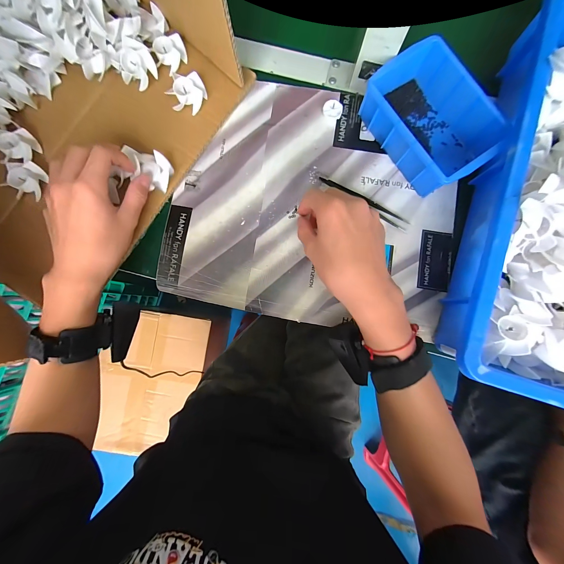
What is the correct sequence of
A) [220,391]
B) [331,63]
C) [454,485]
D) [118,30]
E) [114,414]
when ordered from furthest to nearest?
1. [114,414]
2. [220,391]
3. [331,63]
4. [118,30]
5. [454,485]

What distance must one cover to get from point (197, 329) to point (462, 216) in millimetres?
683

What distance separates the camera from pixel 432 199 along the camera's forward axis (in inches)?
12.24

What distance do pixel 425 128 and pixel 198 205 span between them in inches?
11.79

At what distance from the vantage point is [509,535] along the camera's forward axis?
0.430 meters

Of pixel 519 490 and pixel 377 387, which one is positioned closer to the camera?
pixel 377 387

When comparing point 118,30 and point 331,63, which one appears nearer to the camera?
point 118,30

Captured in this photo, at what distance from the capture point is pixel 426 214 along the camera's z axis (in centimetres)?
30.9

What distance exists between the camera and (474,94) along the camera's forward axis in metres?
0.271

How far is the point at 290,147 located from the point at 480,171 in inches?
8.89

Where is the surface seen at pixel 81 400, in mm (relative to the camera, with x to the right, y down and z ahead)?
(-209, 124, 260)

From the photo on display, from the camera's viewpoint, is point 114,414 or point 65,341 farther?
point 114,414

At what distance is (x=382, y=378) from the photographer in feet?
0.747

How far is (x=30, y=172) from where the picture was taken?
297 millimetres

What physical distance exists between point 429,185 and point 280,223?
0.174 meters

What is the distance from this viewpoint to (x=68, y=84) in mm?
320

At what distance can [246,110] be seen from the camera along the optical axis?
0.320m

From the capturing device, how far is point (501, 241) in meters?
0.228

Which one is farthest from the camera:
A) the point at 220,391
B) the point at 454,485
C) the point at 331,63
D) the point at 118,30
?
the point at 220,391

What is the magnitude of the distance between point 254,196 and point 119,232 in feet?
0.509

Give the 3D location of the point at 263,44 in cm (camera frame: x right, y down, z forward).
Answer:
(-2.5, -31.8, 33.4)

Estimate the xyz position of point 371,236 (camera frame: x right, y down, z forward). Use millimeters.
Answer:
(82, -42, 230)

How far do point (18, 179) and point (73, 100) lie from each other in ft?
0.403
